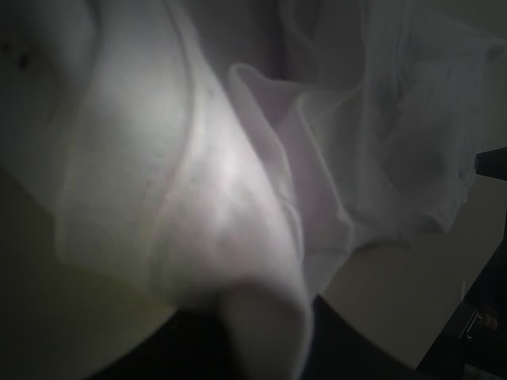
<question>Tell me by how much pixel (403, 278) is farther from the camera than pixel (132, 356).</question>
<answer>0.36 m.</answer>
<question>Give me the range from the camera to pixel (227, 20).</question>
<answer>0.19 m.</answer>
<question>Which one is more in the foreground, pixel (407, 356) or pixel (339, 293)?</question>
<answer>Pixel (339, 293).</answer>
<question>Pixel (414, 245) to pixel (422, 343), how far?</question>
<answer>0.16 m.</answer>
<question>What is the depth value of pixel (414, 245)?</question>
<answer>0.44 m.</answer>
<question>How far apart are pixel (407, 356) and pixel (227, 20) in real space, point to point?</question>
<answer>0.45 m.</answer>
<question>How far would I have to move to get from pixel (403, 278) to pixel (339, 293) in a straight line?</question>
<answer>0.15 m.</answer>
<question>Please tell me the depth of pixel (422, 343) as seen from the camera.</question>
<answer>0.51 m.</answer>
